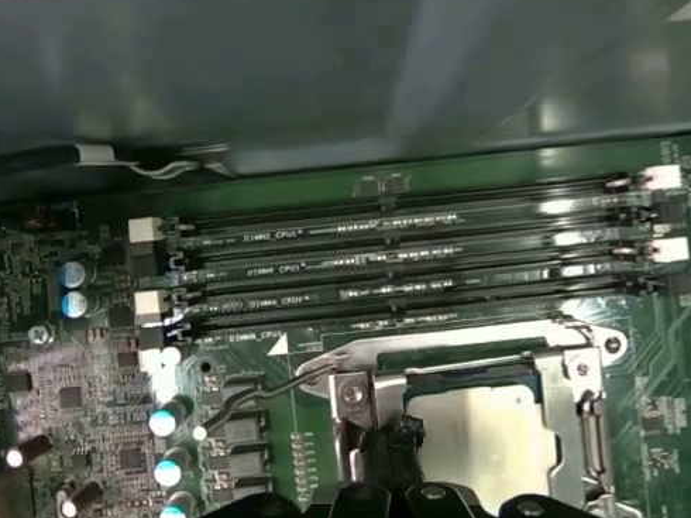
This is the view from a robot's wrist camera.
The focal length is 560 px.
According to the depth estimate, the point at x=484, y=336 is 0.17 meters from the camera.
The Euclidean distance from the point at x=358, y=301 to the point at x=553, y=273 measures 0.06 meters.
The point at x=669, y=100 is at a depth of 0.13 meters.
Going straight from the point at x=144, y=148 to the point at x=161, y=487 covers 0.11 meters.
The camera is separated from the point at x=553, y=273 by 0.17 meters.
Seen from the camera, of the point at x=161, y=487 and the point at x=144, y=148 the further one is the point at x=161, y=487.
